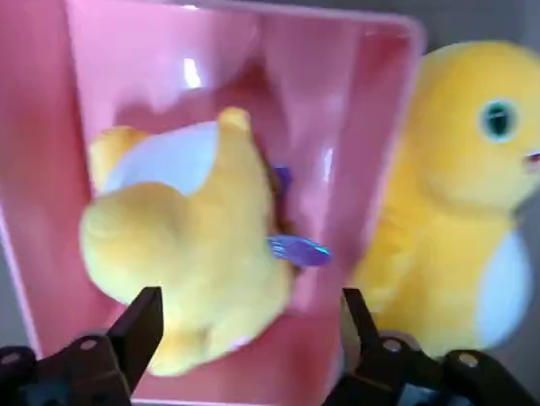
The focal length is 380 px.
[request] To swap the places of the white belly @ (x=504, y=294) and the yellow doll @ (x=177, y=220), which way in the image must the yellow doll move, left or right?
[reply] right
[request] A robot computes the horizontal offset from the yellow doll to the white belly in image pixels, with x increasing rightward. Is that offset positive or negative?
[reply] positive
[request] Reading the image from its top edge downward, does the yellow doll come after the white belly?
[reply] no
